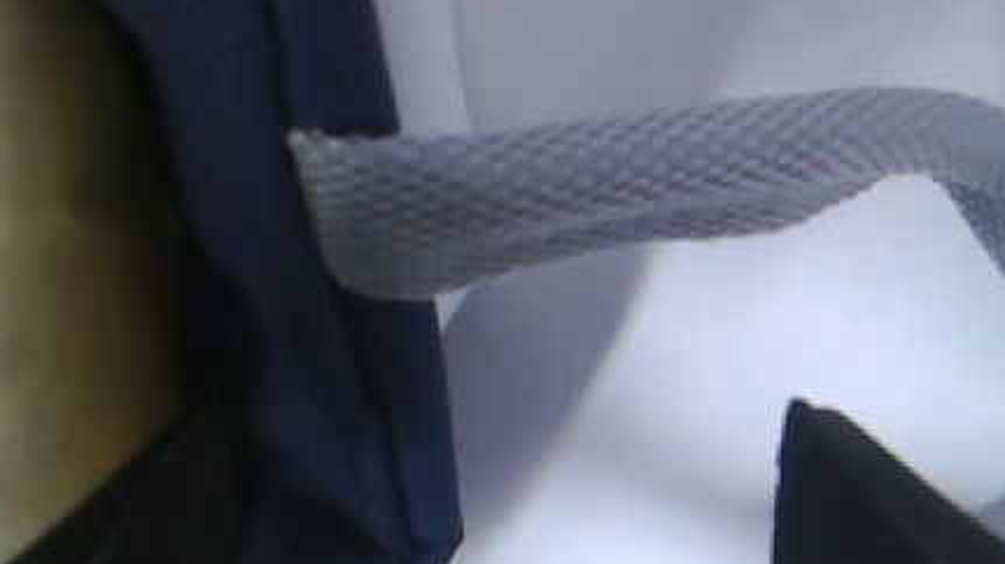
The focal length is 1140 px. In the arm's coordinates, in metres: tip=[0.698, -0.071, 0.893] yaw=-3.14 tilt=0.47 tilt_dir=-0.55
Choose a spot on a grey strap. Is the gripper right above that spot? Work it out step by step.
Grey strap: pixel (423, 217)
Going straight down, the gripper lands at: (698, 298)
Gap right in the image ≈ -0.007 m
Gap up in the image ≈ 0.029 m
Image right, in the arm's axes = (cos(yaw), sin(yaw)) = (cos(-3.14), sin(-3.14)) = (-1.000, -0.002)
Image up, in the arm's axes = (-sin(yaw), cos(yaw)) = (0.002, -1.000)
Move = gap right * image right + gap up * image up = -0.007 * (-1.000, -0.002) + 0.029 * (0.002, -1.000) = (0.007, -0.029) m
Goal = tip + move = (0.698, -0.071) + (0.007, -0.029) = (0.705, -0.100) m
Distance to move = sqrt(0.007^2 + (-0.029)^2) = 0.030 m
Lined up (within 0.02 m)? 0.030 >= 0.02, so no
